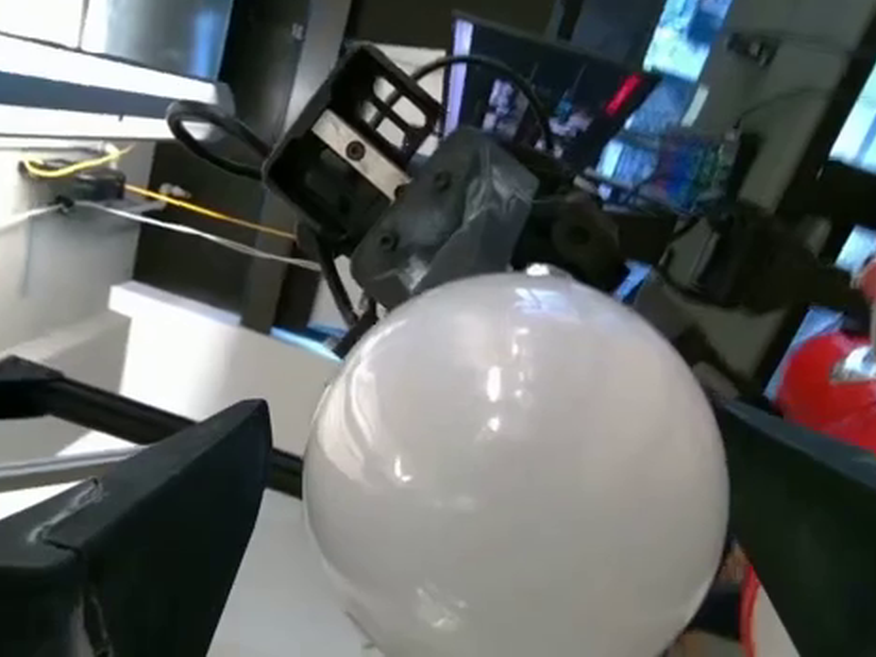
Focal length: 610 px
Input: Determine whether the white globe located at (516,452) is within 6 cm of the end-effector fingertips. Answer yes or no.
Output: yes
